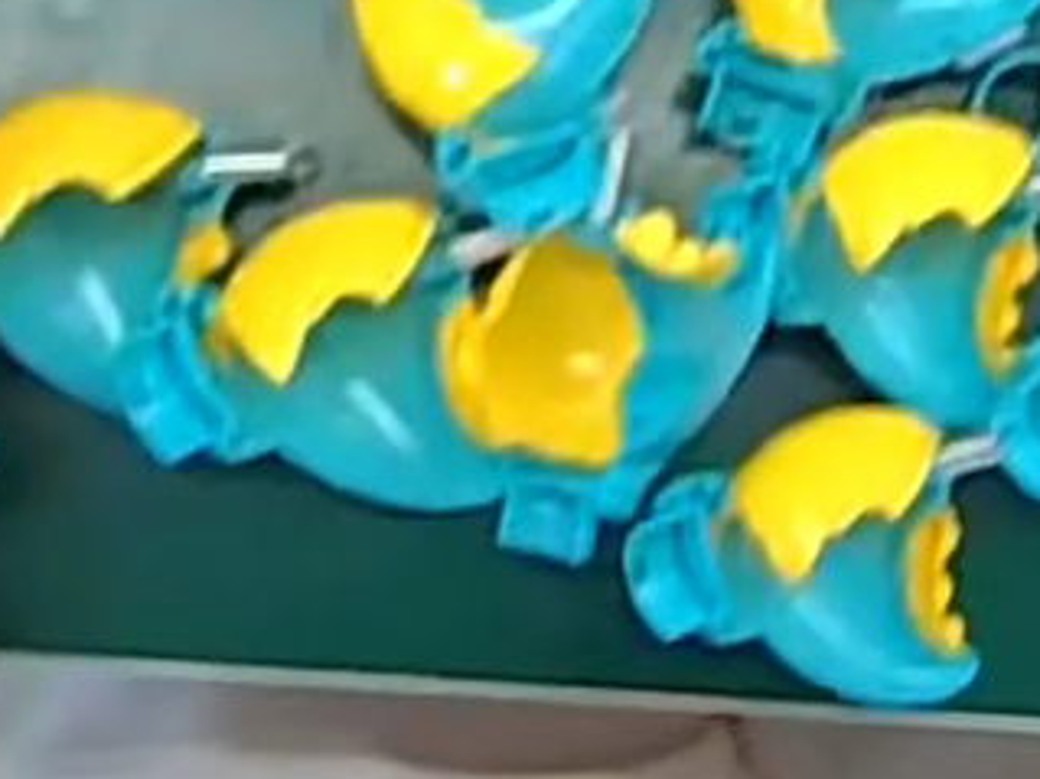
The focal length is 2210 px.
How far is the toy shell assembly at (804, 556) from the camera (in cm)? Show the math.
Edges: (622, 549), (958, 546)
Real size ≈ 6.3 cm
Apparent size = √((958 - 622)² + (549 - 546)²) = 336 px
Distance from the camera = focal length · real size / apparent size = 2210 · 6.3 / 336 = 41.4 cm
